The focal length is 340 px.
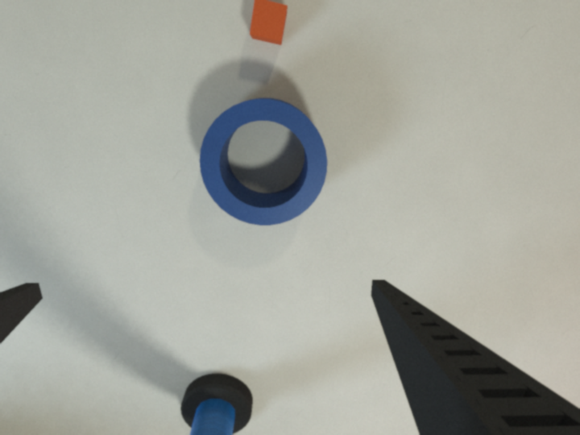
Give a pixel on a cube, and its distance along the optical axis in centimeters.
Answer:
(268, 21), 27.6 centimeters

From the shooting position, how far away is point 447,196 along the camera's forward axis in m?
0.358

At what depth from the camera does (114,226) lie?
36.3 centimetres

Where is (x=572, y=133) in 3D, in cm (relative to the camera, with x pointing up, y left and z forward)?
(8.3, -27.8, 33.7)

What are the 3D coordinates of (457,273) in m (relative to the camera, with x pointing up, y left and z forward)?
(-0.064, -0.190, 0.390)

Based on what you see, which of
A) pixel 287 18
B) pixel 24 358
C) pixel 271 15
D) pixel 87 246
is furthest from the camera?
pixel 24 358

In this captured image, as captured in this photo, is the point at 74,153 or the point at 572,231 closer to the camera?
the point at 74,153

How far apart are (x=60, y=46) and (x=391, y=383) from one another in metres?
0.516

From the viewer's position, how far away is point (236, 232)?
368mm

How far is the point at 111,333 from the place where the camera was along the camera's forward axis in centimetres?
41.1

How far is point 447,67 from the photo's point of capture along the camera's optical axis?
0.314m

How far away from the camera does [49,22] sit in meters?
0.297

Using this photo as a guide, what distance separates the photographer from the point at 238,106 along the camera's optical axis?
278 millimetres

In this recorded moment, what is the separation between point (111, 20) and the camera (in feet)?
0.974

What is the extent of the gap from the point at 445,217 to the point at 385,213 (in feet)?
0.214

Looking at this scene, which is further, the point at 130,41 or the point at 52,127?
the point at 52,127

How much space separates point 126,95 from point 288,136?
6.10 inches

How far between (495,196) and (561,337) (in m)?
0.220
